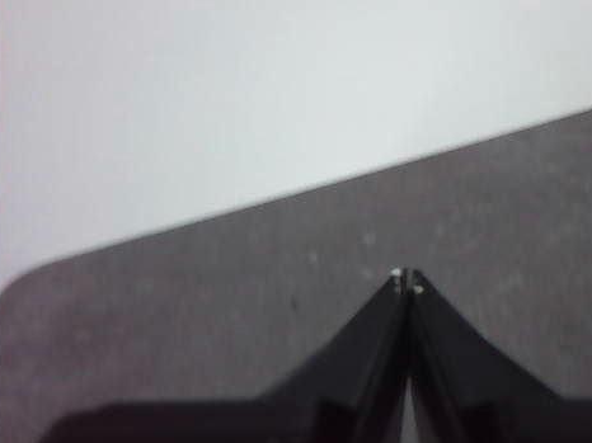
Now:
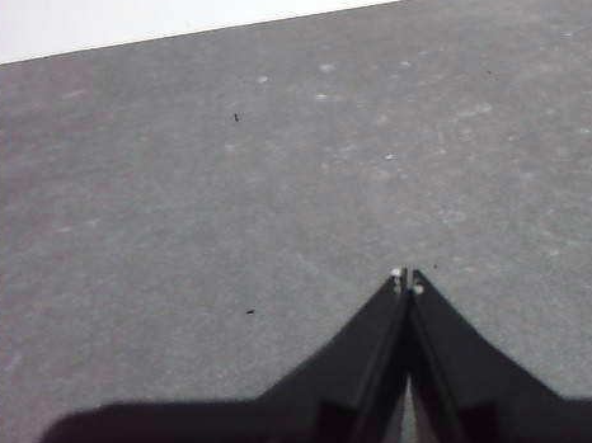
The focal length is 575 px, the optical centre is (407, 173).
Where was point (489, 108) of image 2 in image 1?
[523, 281]
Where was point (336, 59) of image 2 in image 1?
[378, 229]
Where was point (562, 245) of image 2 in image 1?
out of view
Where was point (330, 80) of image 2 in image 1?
[376, 256]
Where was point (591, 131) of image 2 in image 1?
out of view
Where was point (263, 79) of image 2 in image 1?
[316, 258]
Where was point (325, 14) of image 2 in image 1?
[363, 177]
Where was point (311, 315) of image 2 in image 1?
out of view
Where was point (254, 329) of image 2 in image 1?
out of view
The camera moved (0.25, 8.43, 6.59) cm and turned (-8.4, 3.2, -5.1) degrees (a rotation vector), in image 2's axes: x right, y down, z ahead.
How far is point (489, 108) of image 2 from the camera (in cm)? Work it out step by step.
In image 1: (523, 281)
Lens distortion: small
Without the rotation = (523, 281) rotated by (8.4, -3.2, 5.1) degrees = (482, 203)
Disparity in y = 203 − 108 = 95 px
Pixels from centre = 203 − 173 = 30 px
Depth = (focal length × move down − pixels from centre × move ahead) / disparity = (575 × 8.43 − 30 × 6.59) / 95 = (4847.25 − 197.7) / 95 = 4649.55 / 95 = 48.9 cm
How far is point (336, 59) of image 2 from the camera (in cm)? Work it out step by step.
In image 1: (378, 229)
Lens distortion: small
Without the rotation = (378, 229) rotated by (8.4, -3.2, 5.1) degrees = (345, 140)
Disparity in y = 140 − 59 = 81 px
Pixels from centre = 140 − 173 = -33 px
Depth = (focal length × move down − pixels from centre × move ahead) / disparity = (575 × 8.43 − (-33) × 6.59) / 81 = (4847.25 − (-217.47)) / 81 = 5064.72 / 81 = 62.5 cm
